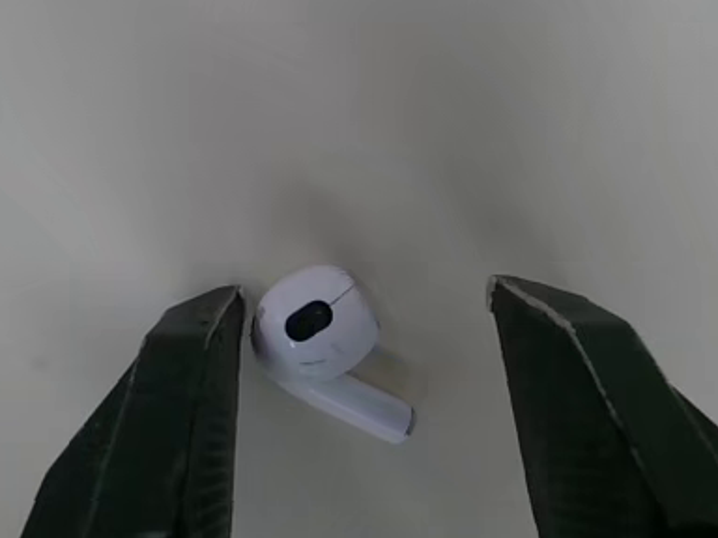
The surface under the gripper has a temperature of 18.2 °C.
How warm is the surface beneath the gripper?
18.2 °C
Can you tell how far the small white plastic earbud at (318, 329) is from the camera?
96 millimeters
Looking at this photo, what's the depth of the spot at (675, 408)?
69 millimeters
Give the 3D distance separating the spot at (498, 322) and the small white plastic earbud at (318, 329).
25 millimeters
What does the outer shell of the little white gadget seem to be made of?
Glossy white plastic
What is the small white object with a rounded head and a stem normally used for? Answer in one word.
Listening
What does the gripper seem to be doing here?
It seems to be getting ready to pick up a white earbud from a pale surface.
